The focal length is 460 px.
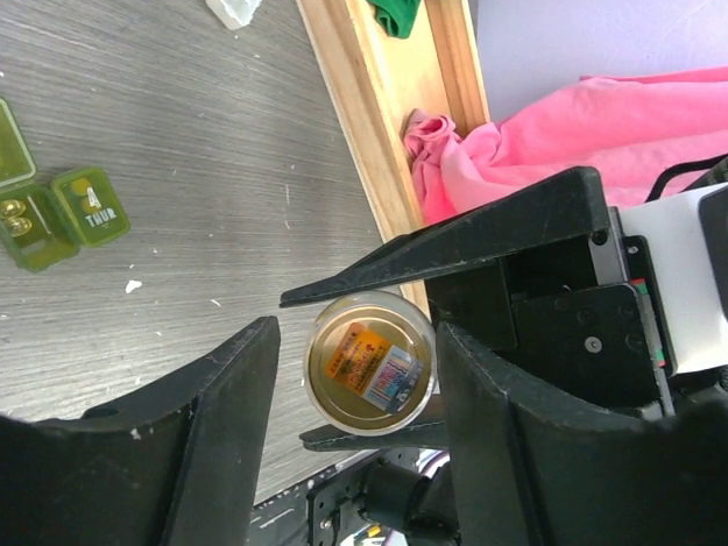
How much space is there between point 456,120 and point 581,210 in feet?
1.677

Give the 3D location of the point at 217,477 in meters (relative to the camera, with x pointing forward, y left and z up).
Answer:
(0.087, 0.028, -0.039)

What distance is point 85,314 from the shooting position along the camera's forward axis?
27.0 cm

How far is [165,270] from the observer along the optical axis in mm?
310

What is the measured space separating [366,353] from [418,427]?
3.4 centimetres

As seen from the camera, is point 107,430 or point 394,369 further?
point 394,369

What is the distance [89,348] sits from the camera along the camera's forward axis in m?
0.272

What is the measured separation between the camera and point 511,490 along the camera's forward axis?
0.251 ft

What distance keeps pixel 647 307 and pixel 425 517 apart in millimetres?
351

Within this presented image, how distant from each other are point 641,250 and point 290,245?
0.293m

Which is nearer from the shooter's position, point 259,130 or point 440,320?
point 440,320

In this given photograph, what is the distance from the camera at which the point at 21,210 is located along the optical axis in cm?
22.6

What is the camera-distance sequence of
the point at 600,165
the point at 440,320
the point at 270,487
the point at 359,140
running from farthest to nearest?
the point at 600,165, the point at 359,140, the point at 270,487, the point at 440,320

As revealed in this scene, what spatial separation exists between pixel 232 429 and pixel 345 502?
0.426 metres

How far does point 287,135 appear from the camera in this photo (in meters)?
0.391

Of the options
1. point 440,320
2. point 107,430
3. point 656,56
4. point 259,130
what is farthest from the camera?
point 656,56

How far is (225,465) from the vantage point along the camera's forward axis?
0.092 m

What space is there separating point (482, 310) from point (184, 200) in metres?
0.225

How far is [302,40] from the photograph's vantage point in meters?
0.399

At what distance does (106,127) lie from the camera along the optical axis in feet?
0.901

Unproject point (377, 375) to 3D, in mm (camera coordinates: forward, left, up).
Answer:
(161, -5, -36)

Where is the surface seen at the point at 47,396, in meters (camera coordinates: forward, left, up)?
(0.255, 0.180, -0.070)

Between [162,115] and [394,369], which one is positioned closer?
[394,369]
